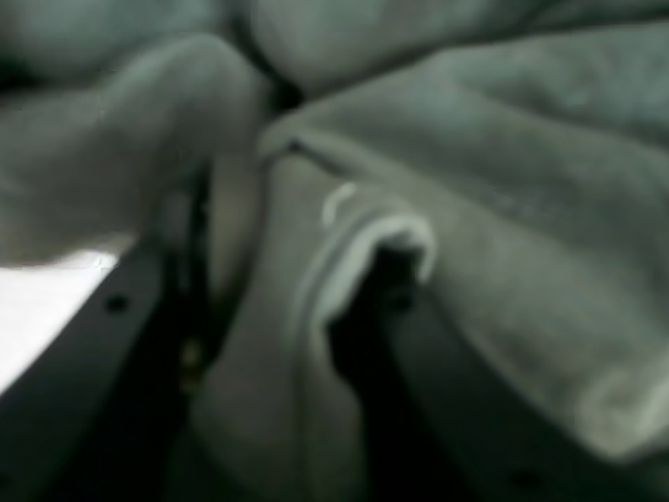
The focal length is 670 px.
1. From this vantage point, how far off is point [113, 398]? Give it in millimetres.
It's 70 millimeters away.
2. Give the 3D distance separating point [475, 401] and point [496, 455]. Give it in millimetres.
Close to 9 millimeters.
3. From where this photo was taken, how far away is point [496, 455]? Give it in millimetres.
Depth: 65 millimeters.
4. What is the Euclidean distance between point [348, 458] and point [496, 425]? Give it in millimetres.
I get 28 millimeters.
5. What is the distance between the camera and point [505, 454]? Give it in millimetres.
I'd say 65 millimeters.
